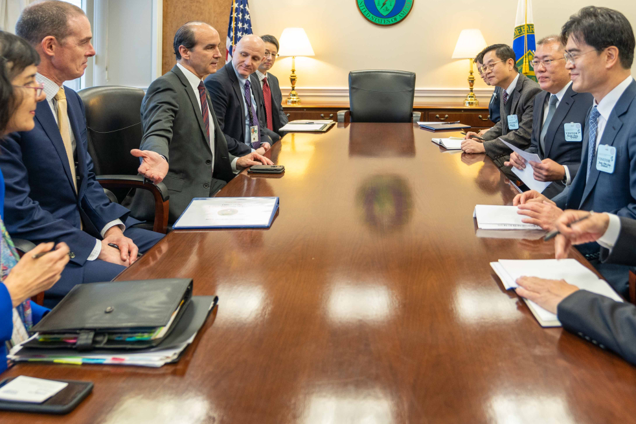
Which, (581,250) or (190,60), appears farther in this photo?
(190,60)

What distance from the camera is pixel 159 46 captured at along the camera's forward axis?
24.8 feet

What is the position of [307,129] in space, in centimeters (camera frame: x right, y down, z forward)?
(-9, -68, 503)

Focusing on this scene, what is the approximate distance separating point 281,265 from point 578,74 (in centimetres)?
143

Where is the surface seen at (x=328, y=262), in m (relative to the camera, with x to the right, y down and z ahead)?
(0.03, 0.12, 1.49)

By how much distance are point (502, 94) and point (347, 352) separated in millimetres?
4423

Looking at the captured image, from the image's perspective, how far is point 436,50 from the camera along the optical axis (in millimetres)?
7663

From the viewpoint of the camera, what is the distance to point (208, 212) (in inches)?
78.3

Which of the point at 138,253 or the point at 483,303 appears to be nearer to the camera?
the point at 483,303

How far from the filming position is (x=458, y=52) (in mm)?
7243

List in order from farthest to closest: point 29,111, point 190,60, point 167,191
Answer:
point 190,60
point 167,191
point 29,111

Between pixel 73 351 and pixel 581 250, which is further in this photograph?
pixel 581 250

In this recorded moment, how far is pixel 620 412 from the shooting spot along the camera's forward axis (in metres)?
0.83

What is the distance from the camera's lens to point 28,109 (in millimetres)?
1323

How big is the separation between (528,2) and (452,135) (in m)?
3.46

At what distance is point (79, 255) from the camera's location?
1.98 metres

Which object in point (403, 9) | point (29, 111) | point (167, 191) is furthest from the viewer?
point (403, 9)

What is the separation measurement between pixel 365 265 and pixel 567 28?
1.52 m

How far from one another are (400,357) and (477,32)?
690 centimetres

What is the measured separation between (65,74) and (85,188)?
0.43 m

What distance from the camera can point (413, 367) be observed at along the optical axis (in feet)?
3.14

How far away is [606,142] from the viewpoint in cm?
203

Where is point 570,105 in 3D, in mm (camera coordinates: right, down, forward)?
(1238, -522, 3031)
